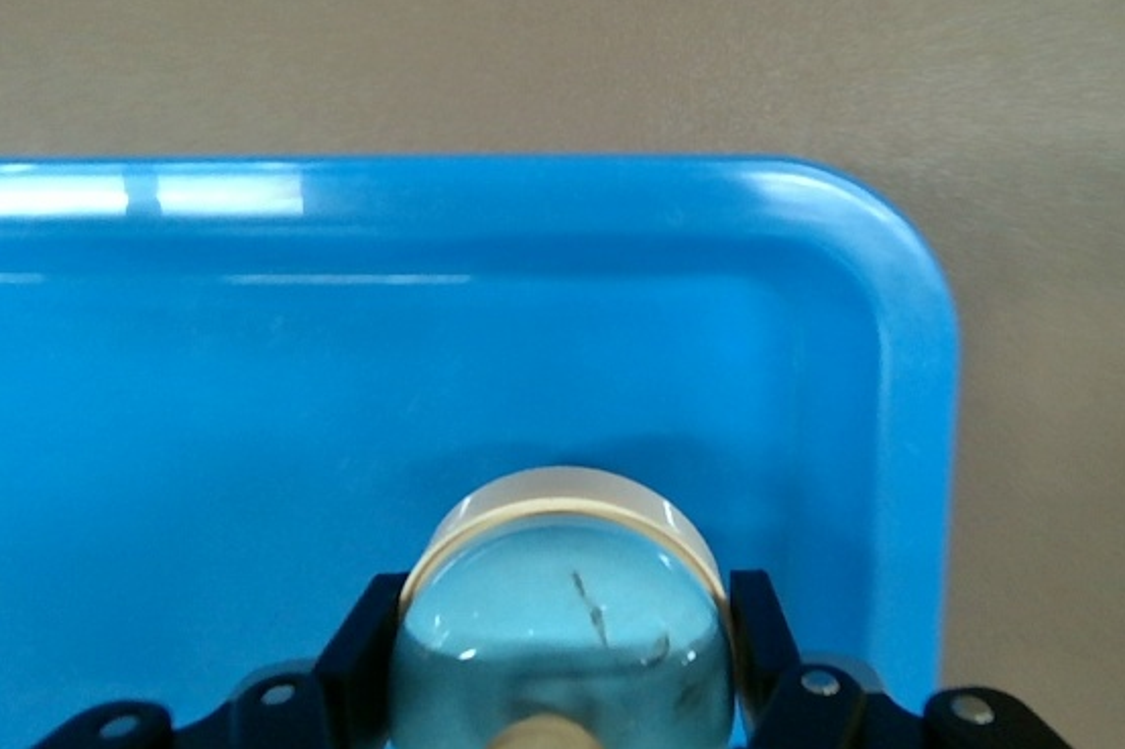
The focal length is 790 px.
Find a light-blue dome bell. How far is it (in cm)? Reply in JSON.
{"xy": [564, 660], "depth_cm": 11.4}
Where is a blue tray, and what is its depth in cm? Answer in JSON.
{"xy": [371, 355], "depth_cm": 17.4}
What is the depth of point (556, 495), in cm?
13.8
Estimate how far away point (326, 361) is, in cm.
17.4
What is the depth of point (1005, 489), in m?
0.178
